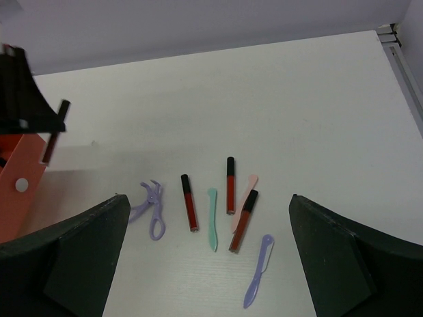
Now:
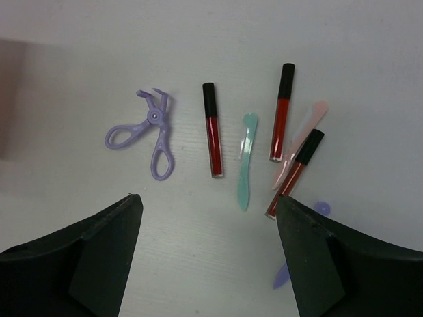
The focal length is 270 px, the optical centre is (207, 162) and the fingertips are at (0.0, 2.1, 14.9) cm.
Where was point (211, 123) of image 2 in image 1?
[187, 197]
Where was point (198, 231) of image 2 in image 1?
[184, 273]
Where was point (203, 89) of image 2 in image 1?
[181, 178]
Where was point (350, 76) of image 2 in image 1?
[268, 159]
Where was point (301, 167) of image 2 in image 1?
[247, 213]
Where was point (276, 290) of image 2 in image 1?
[246, 309]
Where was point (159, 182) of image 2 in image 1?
[155, 241]
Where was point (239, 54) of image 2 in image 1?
[201, 158]
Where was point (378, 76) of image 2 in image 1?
[284, 157]
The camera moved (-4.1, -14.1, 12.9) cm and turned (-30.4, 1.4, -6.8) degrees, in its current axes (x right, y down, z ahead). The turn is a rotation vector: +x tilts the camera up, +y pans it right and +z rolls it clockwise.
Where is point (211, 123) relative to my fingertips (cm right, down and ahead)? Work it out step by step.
Match in image 1: (187, 197)
Lens distortion: small
Corrected for the turn = (187, 197) rotated by (30.4, -1.4, 6.8) degrees = (183, 44)
Disparity in y = 44 - 123 = -79 px
Pixels from centre = 44 - 162 = -118 px
Depth = (focal length * move down - pixels from centre * move ahead) / disparity = (270 * (-14.1) - (-118) * 12.9) / (-79) = (-3807 - (-1522.2)) / (-79) = -2284.8 / (-79) = 28.9 cm
Right of the camera = (x - centre x) * depth / focal length = (211 - 207) * 28.9 / 270 = 0.4 cm
Down from the camera = (y - centre y) * depth / focal length = (123 - 162) * 28.9 / 270 = -4.2 cm
From the fingertips = (right, down, depth) - fingertips = (0.4, -4.2, 28.9) - (0.0, 2.1, 14.9) = (0.4, -6.3, 14.0) cm
Between the fingers? no
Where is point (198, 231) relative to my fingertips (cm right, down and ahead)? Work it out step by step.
Match in image 1: (184, 273)
Lens distortion: small
Corrected for the turn = (184, 273) rotated by (30.4, -1.4, 6.8) degrees = (175, 121)
Disparity in y = 121 - 231 = -110 px
Pixels from centre = 121 - 162 = -41 px
Depth = (focal length * move down - pixels from centre * move ahead) / disparity = (270 * (-14.1) - (-41) * 12.9) / (-110) = (-3807 - (-528.9)) / (-110) = -3278.1 / (-110) = 29.8 cm
Right of the camera = (x - centre x) * depth / focal length = (198 - 207) * 29.8 / 270 = -1.0 cm
Down from the camera = (y - centre y) * depth / focal length = (231 - 162) * 29.8 / 270 = 7.6 cm
From the fingertips = (right, down, depth) - fingertips = (-1.0, 7.6, 29.8) - (0.0, 2.1, 14.9) = (-1.0, 5.5, 14.9) cm
Between the fingers? no
